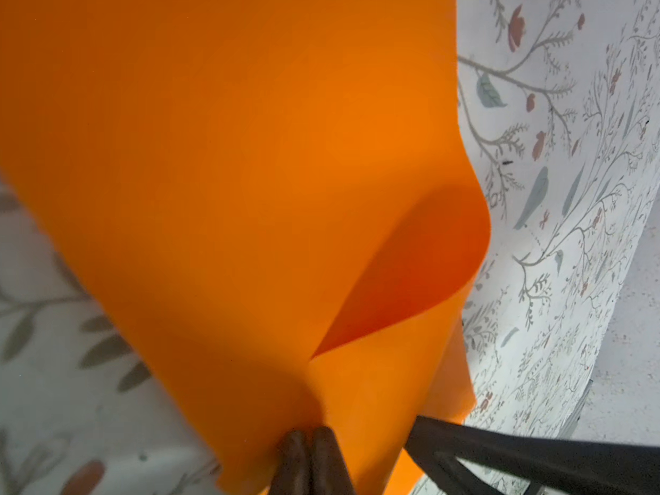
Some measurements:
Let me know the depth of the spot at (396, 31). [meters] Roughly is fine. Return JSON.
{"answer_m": 0.08}
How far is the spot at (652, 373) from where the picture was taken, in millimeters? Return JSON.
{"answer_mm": 576}
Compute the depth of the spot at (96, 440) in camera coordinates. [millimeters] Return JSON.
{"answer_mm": 59}
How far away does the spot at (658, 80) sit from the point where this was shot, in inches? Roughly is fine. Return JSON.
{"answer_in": 11}
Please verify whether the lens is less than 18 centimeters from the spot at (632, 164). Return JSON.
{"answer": false}
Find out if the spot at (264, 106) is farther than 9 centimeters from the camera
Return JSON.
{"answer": false}
